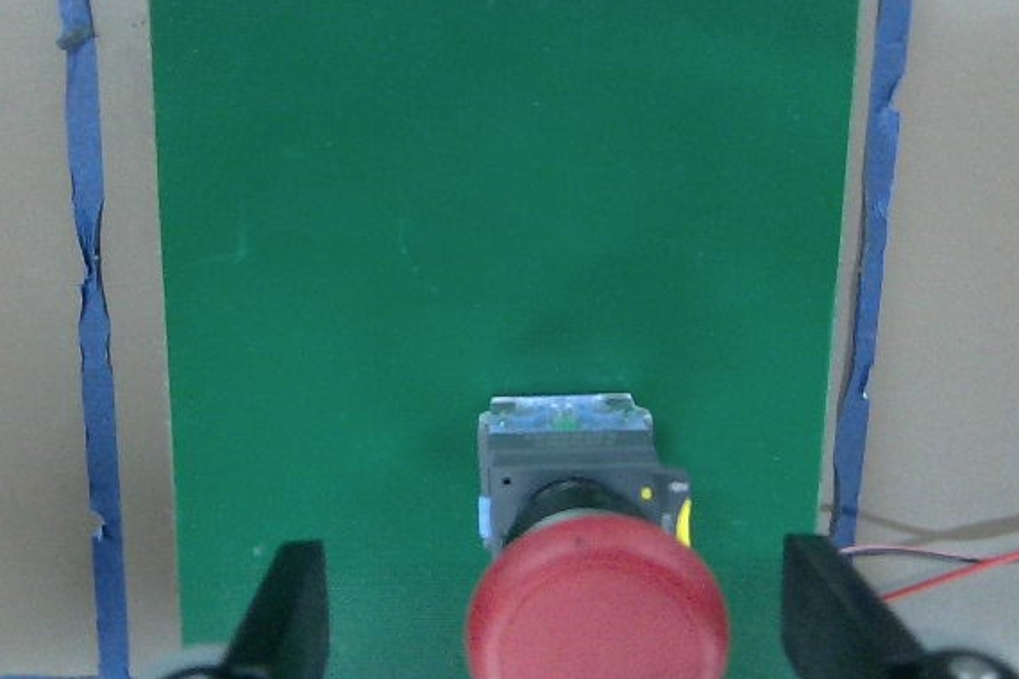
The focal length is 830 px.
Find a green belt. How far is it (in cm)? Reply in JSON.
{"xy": [501, 158], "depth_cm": 18.2}
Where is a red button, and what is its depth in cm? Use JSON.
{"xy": [597, 624], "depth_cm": 14.0}
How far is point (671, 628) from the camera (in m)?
0.140
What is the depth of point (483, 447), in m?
0.184
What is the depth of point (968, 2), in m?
0.242
